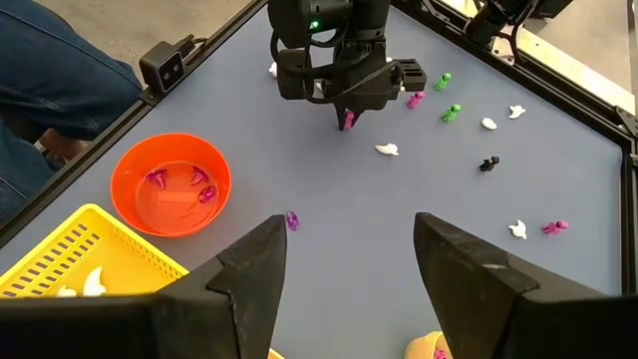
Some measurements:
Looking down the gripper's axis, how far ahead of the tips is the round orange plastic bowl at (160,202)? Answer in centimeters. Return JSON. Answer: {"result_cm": 23.9}
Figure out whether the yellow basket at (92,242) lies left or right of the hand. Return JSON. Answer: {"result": "left"}
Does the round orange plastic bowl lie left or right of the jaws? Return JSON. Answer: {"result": "left"}
